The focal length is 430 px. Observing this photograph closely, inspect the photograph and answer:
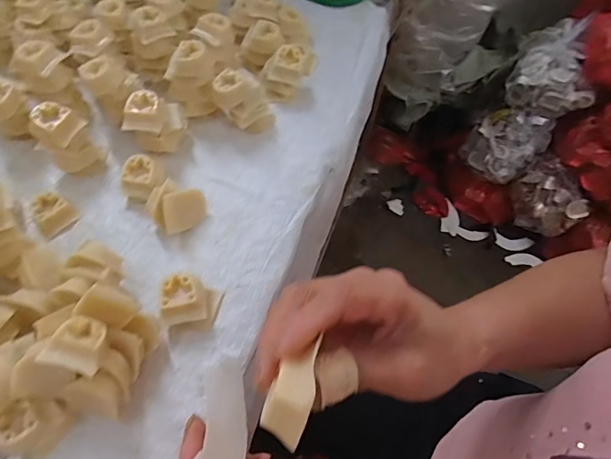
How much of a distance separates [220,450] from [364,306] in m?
0.11

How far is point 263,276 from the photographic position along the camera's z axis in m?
0.40

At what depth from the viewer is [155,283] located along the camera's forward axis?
39.6 centimetres

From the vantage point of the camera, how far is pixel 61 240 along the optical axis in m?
0.42

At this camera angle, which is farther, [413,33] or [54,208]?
[413,33]

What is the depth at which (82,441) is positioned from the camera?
32.3cm

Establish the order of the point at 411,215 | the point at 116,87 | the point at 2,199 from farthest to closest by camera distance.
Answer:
the point at 411,215 > the point at 116,87 > the point at 2,199

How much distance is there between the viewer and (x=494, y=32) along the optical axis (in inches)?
48.51

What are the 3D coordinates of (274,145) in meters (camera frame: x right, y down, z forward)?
(-0.034, -0.093, 0.472)

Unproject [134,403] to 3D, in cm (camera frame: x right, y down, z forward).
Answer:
(-13.6, 13.8, 33.7)

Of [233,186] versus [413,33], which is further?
[413,33]

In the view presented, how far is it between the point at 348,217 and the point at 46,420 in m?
1.00

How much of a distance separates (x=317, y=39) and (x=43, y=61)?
1.035 ft

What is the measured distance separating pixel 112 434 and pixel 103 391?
1.95 inches

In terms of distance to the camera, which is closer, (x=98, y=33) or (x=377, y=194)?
(x=98, y=33)

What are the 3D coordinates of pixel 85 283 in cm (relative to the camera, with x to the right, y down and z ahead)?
(-17.8, 4.4, 34.2)

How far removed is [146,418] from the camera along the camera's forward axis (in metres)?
0.34

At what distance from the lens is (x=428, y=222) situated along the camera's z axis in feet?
4.20

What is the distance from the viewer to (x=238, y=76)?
44.6 cm

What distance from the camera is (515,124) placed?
3.789 feet

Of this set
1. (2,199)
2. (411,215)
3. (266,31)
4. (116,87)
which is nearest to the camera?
(2,199)

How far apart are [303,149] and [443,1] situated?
78.5cm

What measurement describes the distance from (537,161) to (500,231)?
8.73 inches
